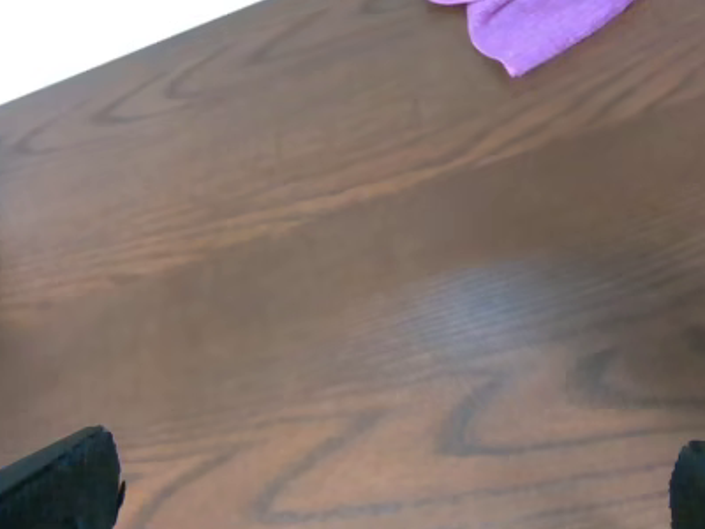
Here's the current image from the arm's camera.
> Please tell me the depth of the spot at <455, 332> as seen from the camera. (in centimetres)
The depth is 40.3 cm.
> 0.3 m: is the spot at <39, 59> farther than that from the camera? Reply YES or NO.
YES
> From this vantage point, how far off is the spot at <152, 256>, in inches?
Close to 21.3 in.
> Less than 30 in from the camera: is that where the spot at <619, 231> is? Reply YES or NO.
YES
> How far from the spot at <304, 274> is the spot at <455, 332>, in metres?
They're about 0.139 m apart.
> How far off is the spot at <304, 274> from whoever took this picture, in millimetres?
Looks like 474 mm.
